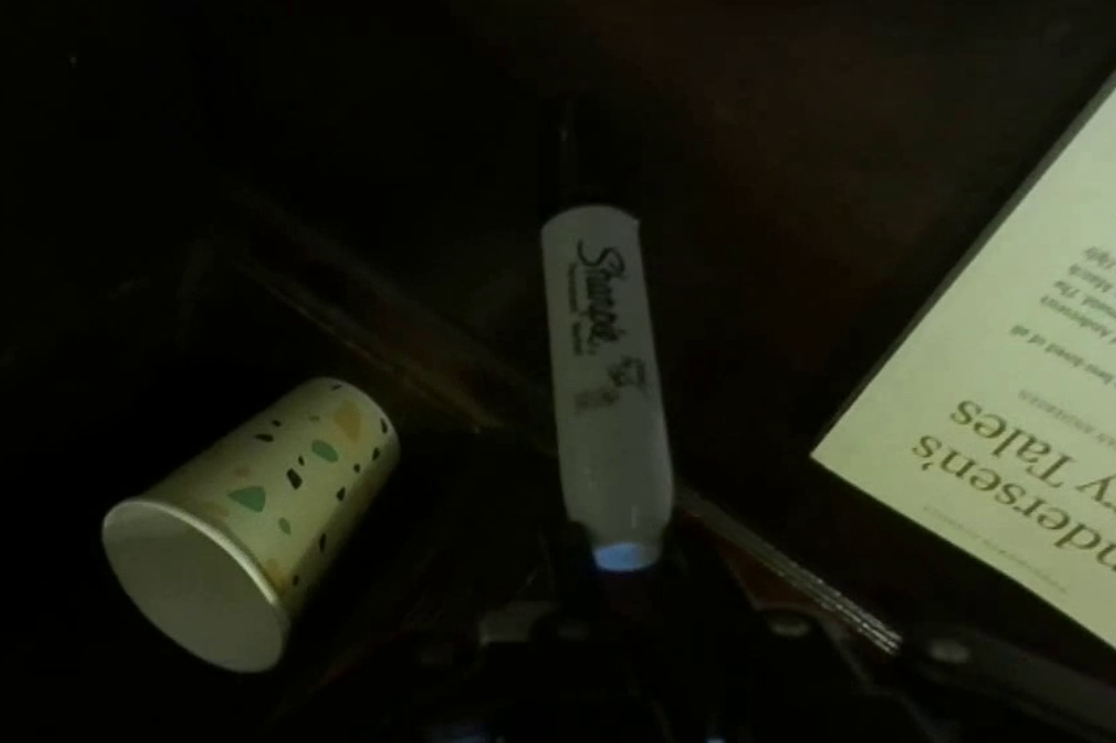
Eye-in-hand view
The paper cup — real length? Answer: Roughly 12.6cm.
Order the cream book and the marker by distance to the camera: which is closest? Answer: The marker.
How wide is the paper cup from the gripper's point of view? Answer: Roughly 6.9cm.
